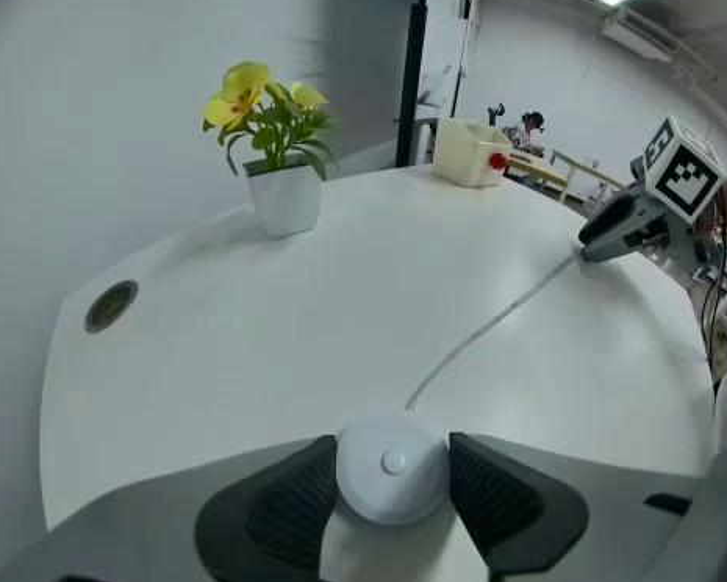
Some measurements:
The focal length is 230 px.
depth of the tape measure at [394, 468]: 7.6 cm
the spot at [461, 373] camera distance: 13.4 cm
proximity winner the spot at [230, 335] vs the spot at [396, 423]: the spot at [396, 423]
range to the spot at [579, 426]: 9.8 cm
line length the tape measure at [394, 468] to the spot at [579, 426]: 12.9 cm
